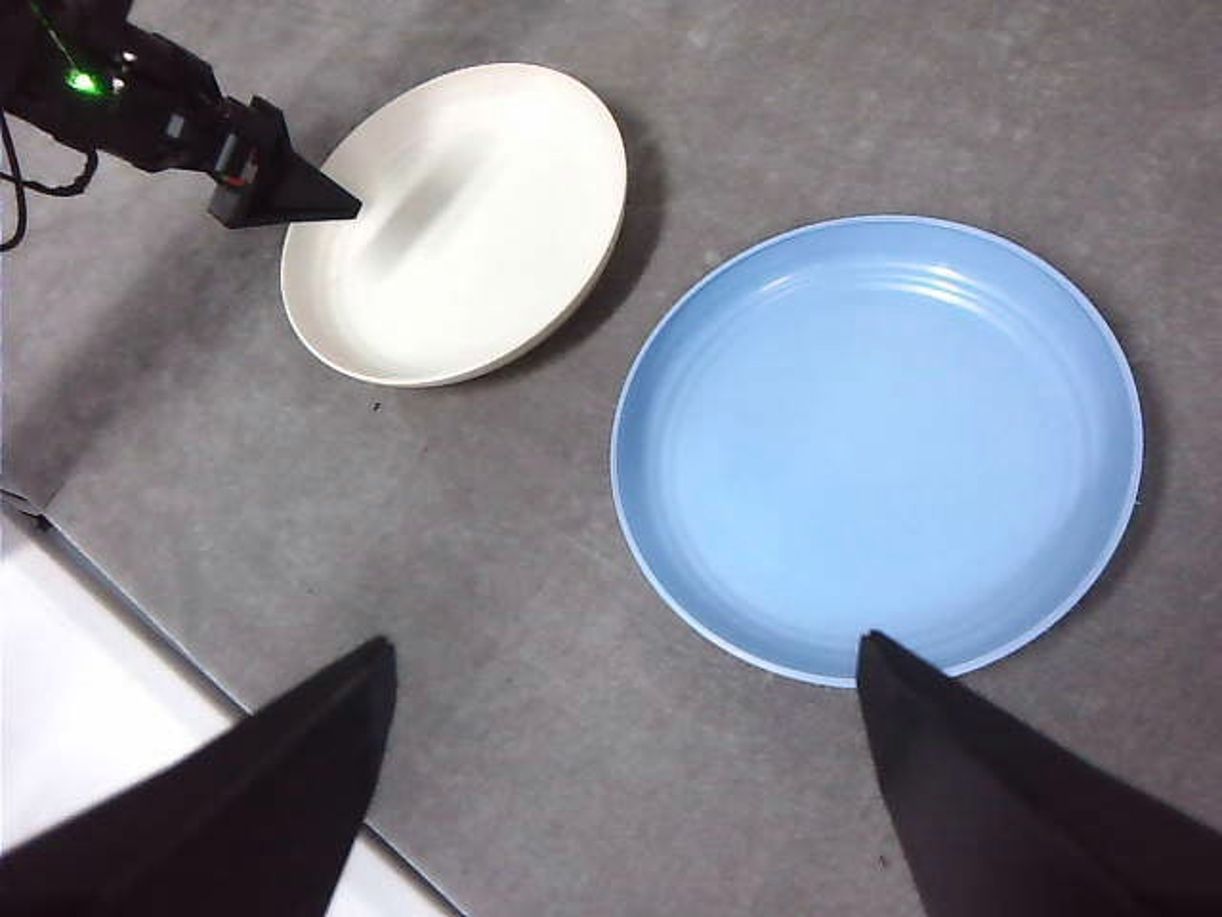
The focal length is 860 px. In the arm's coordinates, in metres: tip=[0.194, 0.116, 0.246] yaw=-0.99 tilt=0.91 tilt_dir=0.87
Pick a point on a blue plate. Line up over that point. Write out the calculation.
Blue plate: at (879, 440)
Spot straight below the gripper: (839, 815)
Offset right in the image ~ 0.032 m
Offset up in the image ~ 0.140 m
Image right, in the arm's axes = (cos(yaw), sin(yaw)) = (cos(-0.99), sin(-0.99)) = (0.549, -0.836)
Image up, in the arm's axes = (-sin(yaw), cos(yaw)) = (0.836, 0.549)
Move = offset right * image right + offset up * image up = 0.032 * (0.549, -0.836) + 0.140 * (0.836, 0.549) = (0.135, 0.050) m
Target = tip + move = (0.194, 0.116) + (0.135, 0.050) = (0.329, 0.166) m
Length of the move = sqrt(0.135**2 + 0.050**2) = 0.144 m
Already lined up (within 0.02 m)? 0.144 >= 0.02, so no
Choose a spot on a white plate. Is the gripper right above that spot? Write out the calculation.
White plate: at (461, 220)
Spot straight below the gripper: (839, 815)
Offset right in the image ~ -0.170 m
Offset up in the image ~ 0.306 m
Image right, in the arm's axes = (cos(yaw), sin(yaw)) = (cos(-0.99), sin(-0.99)) = (0.549, -0.836)
Image up, in the arm's axes = (-sin(yaw), cos(yaw)) = (0.836, 0.549)
Move = offset right * image right + offset up * image up = -0.170 * (0.549, -0.836) + 0.306 * (0.836, 0.549) = (0.162, 0.310) m
Target = tip + move = (0.194, 0.116) + (0.162, 0.310) = (0.356, 0.426) m
Length of the move = sqrt(0.162**2 + 0.310**2) = 0.350 m
Lined up (within 0.02 m)? 0.350 >= 0.02, so no
